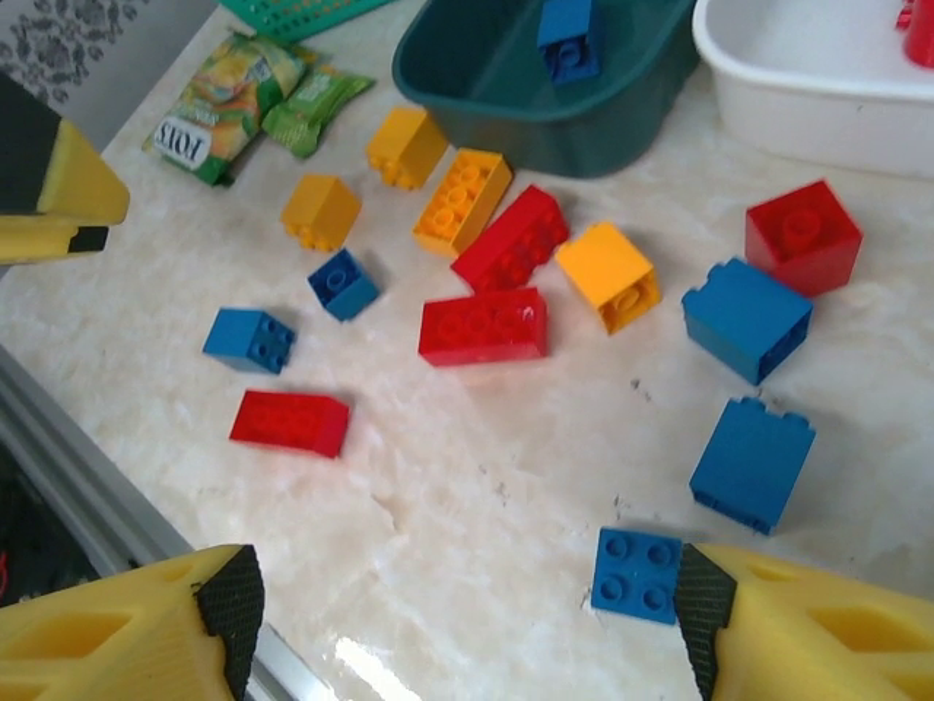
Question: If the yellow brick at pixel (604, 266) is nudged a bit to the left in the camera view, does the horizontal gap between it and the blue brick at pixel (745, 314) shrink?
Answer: No.

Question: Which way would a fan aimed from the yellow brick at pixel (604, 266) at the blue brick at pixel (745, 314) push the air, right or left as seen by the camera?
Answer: Right.

